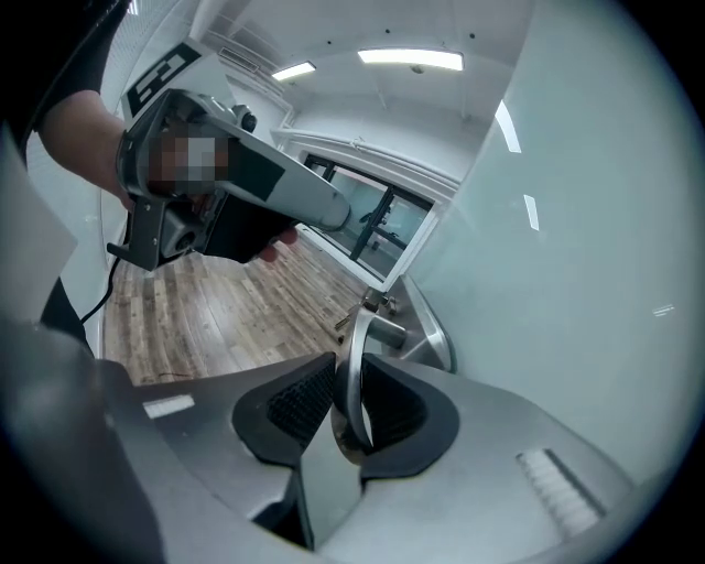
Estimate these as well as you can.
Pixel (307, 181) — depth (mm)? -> 78 millimetres
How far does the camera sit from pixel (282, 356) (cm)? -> 101.8 centimetres
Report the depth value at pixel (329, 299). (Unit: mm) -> 1914 millimetres
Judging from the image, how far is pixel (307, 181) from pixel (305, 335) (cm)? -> 136.8 centimetres
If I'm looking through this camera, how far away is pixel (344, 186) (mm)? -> 3198 millimetres
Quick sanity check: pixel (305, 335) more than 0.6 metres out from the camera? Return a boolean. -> True
